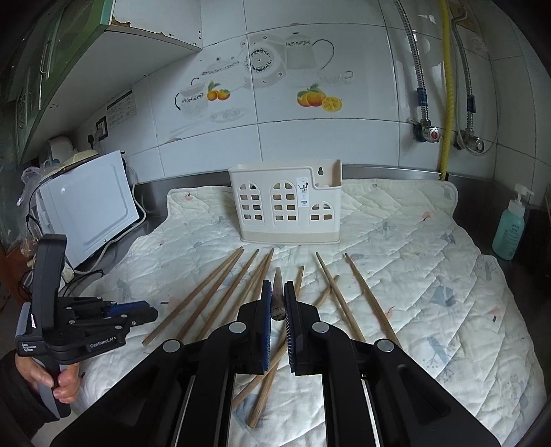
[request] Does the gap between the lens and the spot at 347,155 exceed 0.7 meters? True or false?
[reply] False.
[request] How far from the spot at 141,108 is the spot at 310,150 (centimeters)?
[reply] Approximately 54.7 centimeters.
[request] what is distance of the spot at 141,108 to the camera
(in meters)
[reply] Approximately 0.484 meters.
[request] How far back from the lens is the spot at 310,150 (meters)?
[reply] The spot at 310,150 sits about 0.462 meters away.
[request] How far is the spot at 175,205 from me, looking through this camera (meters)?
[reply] It's roughly 0.578 meters from the lens.
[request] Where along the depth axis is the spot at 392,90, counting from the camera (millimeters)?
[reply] The camera is 335 millimeters from the spot at 392,90.
